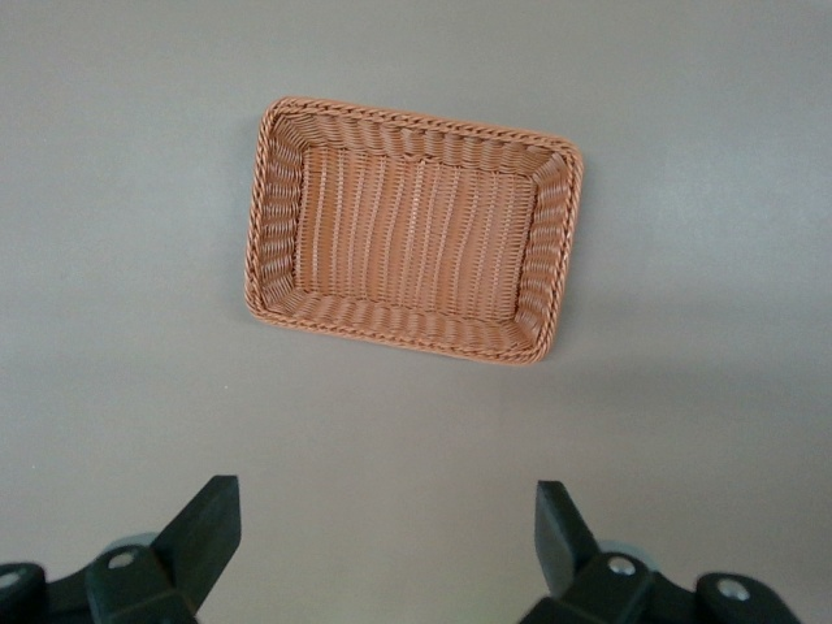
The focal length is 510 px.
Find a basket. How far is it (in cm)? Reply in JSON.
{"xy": [411, 230], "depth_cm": 59.6}
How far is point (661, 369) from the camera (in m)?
0.608
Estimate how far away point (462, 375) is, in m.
0.622
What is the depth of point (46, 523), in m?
0.681
